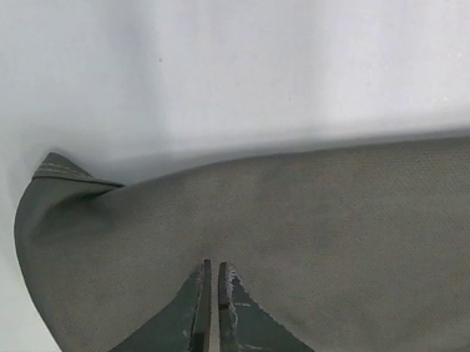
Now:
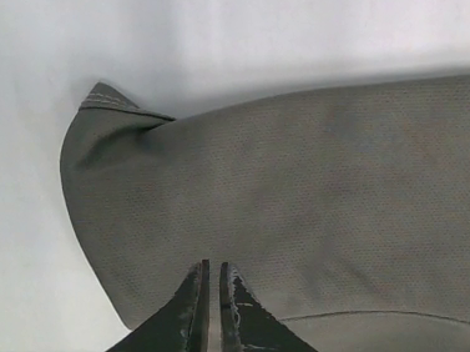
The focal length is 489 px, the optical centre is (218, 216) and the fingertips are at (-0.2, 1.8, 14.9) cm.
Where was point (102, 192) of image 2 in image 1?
[55, 256]
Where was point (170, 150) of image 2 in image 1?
[119, 215]
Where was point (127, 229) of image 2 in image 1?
[79, 289]
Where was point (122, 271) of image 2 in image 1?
[75, 328]
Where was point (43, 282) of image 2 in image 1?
[1, 339]
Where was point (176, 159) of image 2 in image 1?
[124, 223]
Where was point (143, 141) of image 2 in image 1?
[94, 207]
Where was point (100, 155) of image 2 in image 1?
[52, 221]
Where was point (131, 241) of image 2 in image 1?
[82, 300]
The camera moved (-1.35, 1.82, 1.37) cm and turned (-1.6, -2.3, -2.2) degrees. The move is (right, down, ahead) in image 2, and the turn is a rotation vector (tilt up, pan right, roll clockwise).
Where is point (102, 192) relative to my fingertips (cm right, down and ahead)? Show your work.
Same point in image 1: (55, 256)
Lens distortion: small
With the camera's turn undone = (55, 256) rotated by (1.6, 2.3, 2.2) degrees = (76, 236)
Disparity in y = 236 - 192 = 44 px
Pixels from centre = 236 - 216 = 20 px
Depth = (focal length * move down - pixels from centre * move ahead) / disparity = (489 * 1.82 - 20 * 1.37) / 44 = (889.98 - 27.4) / 44 = 862.58 / 44 = 19.6 cm
Right of the camera = (x - centre x) * depth / focal length = (102 - 218) * 19.6 / 489 = -4.6 cm
Down from the camera = (y - centre y) * depth / focal length = (192 - 216) * 19.6 / 489 = -1.0 cm
Offset = (right, down, depth) - fingertips = (-4.6, -1.0, 19.6) - (-0.2, 1.8, 14.9) = (-4.4, -2.8, 4.7) cm
Would closing now pinch that exact spot? no
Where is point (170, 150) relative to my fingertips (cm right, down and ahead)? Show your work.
Same point in image 1: (119, 215)
Lens distortion: small
With the camera's turn undone = (119, 215) rotated by (1.6, 2.3, 2.2) degrees = (140, 198)
Disparity in y = 198 - 150 = 48 px
Pixels from centre = 198 - 216 = -18 px
Depth = (focal length * move down - pixels from centre * move ahead) / disparity = (489 * 1.82 - (-18) * 1.37) / 48 = (889.98 - (-24.66)) / 48 = 914.64 / 48 = 19.1 cm
Right of the camera = (x - centre x) * depth / focal length = (170 - 218) * 19.1 / 489 = -1.9 cm
Down from the camera = (y - centre y) * depth / focal length = (150 - 216) * 19.1 / 489 = -2.6 cm
Offset = (right, down, depth) - fingertips = (-1.9, -2.6, 19.1) - (-0.2, 1.8, 14.9) = (-1.7, -4.4, 4.2) cm
Would closing now pinch that exact spot? no
